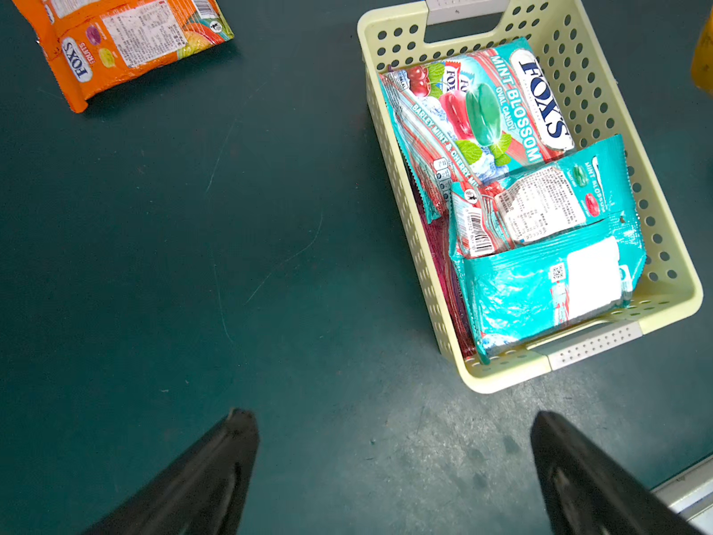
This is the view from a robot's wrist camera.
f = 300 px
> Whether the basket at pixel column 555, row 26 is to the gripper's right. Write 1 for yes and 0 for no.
1
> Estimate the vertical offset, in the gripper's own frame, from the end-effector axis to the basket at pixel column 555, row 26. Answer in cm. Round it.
15 up
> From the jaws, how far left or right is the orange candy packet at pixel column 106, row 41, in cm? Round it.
27 left
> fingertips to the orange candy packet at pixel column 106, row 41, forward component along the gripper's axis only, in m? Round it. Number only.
0.27
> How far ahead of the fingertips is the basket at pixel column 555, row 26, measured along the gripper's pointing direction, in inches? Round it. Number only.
12
